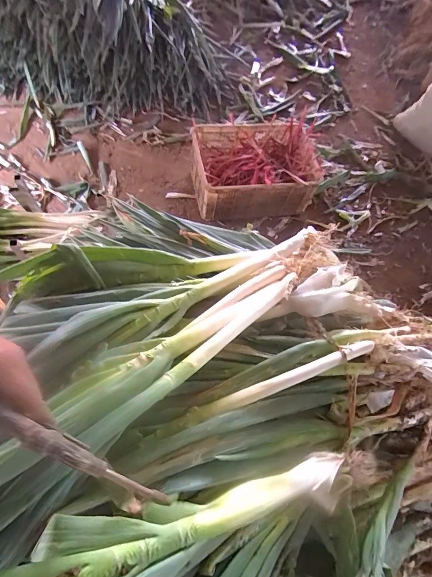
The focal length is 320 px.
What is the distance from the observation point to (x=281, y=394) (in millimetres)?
530

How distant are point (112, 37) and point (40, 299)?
1.751 metres

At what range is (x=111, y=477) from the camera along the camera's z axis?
0.298m

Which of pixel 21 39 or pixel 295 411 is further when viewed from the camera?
pixel 21 39

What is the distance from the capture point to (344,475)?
468 millimetres

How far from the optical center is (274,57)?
7.884ft

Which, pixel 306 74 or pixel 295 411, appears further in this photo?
pixel 306 74

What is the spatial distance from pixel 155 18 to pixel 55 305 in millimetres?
1989

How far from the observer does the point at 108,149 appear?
1.886 meters

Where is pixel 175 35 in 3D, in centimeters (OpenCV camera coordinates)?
(-21.4, -132.5, 195.5)

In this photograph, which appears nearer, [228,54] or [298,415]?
[298,415]

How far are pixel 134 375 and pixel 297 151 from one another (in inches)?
65.74

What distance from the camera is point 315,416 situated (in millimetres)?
544

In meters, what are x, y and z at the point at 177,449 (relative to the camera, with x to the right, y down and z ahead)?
(-0.057, 0.243, 0.449)

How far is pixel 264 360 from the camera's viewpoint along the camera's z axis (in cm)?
54.7

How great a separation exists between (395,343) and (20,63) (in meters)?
2.152

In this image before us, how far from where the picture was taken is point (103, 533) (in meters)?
0.291

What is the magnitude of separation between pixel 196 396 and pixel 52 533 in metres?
0.269

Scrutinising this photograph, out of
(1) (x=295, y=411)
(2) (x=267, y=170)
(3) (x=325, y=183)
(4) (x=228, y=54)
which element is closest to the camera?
(1) (x=295, y=411)

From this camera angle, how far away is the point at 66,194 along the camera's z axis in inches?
65.86

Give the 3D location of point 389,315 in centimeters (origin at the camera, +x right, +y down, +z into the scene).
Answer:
(38.3, 6.9, 71.4)

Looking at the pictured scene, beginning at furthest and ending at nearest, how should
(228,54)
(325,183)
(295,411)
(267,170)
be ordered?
(228,54) > (325,183) > (267,170) > (295,411)

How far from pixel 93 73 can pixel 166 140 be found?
46.1cm
